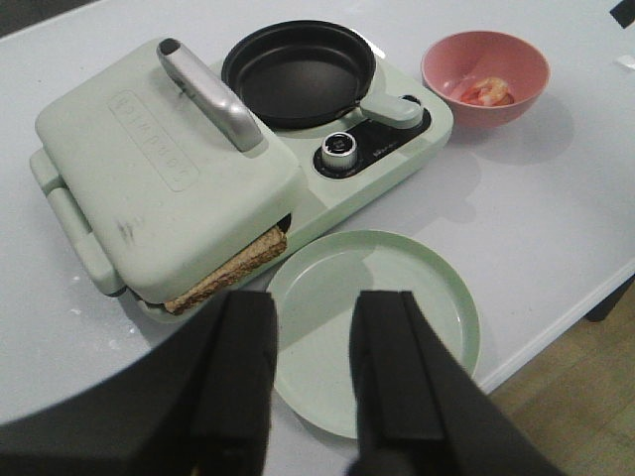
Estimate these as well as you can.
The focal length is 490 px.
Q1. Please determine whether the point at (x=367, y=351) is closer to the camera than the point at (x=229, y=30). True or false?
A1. true

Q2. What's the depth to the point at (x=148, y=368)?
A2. approx. 8.1 centimetres

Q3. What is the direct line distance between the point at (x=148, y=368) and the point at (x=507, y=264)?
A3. approx. 42.9 centimetres

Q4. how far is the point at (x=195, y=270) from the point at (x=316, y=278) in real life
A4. approx. 12.3 centimetres

